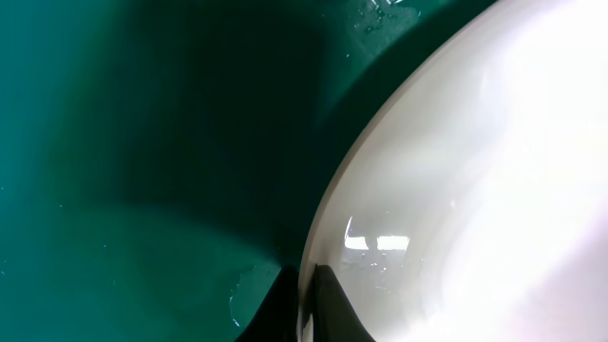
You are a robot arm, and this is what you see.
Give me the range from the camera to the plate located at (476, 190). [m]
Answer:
Somewhere near 0.095 m.
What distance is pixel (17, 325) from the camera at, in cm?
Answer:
10.9 cm from the camera.
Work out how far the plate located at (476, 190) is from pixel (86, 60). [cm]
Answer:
My estimate is 11.3 cm.
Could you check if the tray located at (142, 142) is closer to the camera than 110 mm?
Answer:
yes
